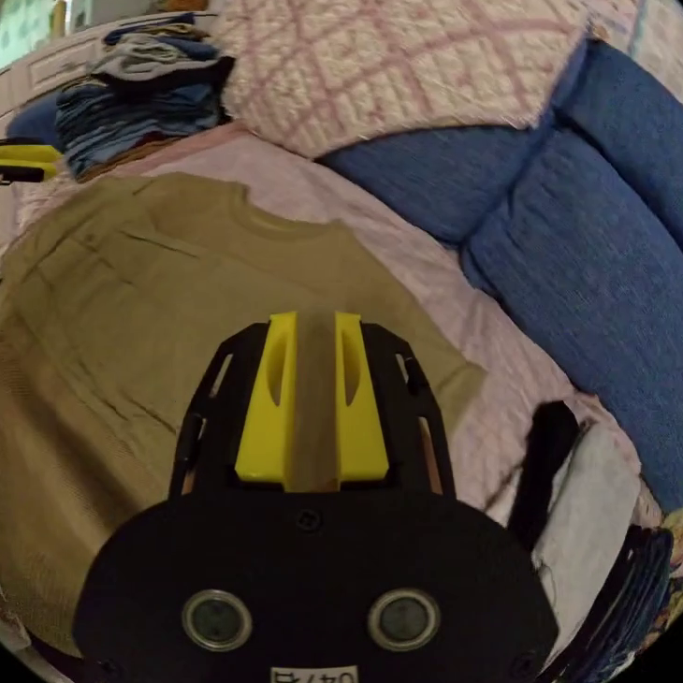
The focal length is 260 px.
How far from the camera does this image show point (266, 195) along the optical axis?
2.245ft

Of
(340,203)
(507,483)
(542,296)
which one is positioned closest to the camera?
(507,483)

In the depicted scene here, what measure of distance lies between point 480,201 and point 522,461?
0.687 metres

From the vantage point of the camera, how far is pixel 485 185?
59.9 cm

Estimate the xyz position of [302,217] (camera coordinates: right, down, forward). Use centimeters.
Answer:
(-10.5, -33.6, 66.4)

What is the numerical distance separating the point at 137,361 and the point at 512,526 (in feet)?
2.618

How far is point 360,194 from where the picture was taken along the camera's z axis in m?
0.765

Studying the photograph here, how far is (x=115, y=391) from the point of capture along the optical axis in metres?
0.368

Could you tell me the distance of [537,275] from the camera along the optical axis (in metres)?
0.559

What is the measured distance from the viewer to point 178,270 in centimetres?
51.2

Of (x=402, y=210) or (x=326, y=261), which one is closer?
(x=326, y=261)

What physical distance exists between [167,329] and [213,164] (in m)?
0.657

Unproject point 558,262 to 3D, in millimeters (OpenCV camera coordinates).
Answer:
(543, -184, 512)

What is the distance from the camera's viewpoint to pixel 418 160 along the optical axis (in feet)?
2.035

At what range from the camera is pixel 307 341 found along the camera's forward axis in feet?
1.648

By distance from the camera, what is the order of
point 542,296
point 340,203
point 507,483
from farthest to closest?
point 340,203, point 542,296, point 507,483

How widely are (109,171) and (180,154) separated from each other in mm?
305

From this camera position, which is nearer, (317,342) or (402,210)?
(317,342)

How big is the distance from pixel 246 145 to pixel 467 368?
3.547 ft

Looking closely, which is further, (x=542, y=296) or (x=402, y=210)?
(x=402, y=210)

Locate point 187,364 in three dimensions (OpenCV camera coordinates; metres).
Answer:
(-0.278, 0.045, 0.429)

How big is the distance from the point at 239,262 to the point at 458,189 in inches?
24.72

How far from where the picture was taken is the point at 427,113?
0.518 m
